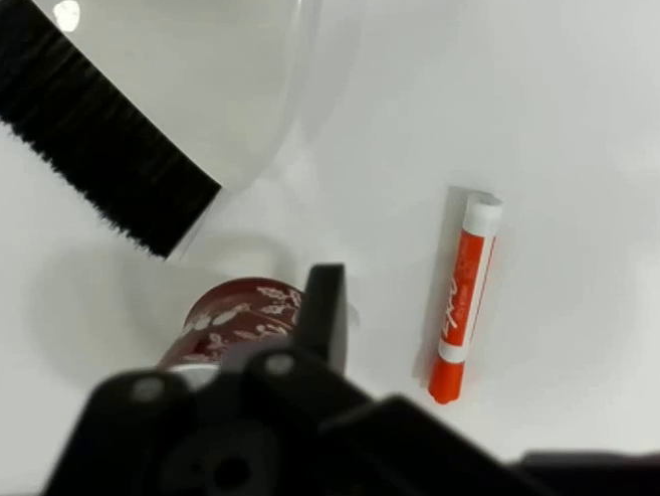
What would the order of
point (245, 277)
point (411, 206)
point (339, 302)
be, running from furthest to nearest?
point (245, 277)
point (411, 206)
point (339, 302)

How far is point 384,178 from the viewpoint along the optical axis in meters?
0.381

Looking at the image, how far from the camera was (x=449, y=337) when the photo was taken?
15.49 inches

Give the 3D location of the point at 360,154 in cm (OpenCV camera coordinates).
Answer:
(1.6, -4.8, 37.8)

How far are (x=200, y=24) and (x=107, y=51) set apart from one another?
48 mm

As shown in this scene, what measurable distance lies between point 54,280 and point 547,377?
0.930ft

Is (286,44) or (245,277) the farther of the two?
(245,277)

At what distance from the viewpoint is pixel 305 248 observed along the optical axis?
1.320ft

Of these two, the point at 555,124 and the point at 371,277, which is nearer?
the point at 555,124

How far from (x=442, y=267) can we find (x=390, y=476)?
0.314 m

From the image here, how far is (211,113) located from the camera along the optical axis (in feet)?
1.216

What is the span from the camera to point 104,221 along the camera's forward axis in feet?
1.360

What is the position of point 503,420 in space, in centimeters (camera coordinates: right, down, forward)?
(10.1, 10.0, 42.6)

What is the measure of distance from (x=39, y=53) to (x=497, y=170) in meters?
0.233

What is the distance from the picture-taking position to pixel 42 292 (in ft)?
1.441

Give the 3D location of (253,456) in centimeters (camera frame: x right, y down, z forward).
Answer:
(-1.2, 3.2, 11.8)

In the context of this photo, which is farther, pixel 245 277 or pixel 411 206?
pixel 245 277

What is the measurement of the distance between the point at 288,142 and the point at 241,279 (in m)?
0.083

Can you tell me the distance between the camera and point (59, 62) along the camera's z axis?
37.0 cm

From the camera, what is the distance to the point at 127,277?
426 mm

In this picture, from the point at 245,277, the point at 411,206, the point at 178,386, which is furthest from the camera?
the point at 245,277

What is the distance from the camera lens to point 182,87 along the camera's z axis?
1.204ft

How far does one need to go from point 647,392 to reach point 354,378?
167 millimetres
